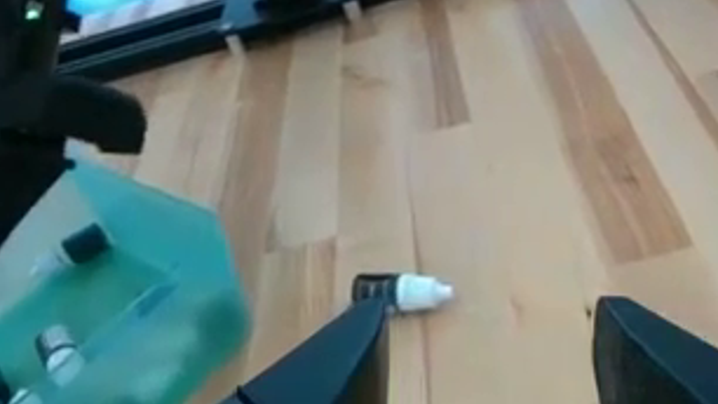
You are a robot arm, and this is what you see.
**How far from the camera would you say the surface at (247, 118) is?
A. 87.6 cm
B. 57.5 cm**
B

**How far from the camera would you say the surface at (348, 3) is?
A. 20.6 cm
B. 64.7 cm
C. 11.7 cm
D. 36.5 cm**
B

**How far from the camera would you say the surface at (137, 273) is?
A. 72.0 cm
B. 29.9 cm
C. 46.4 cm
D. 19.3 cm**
C

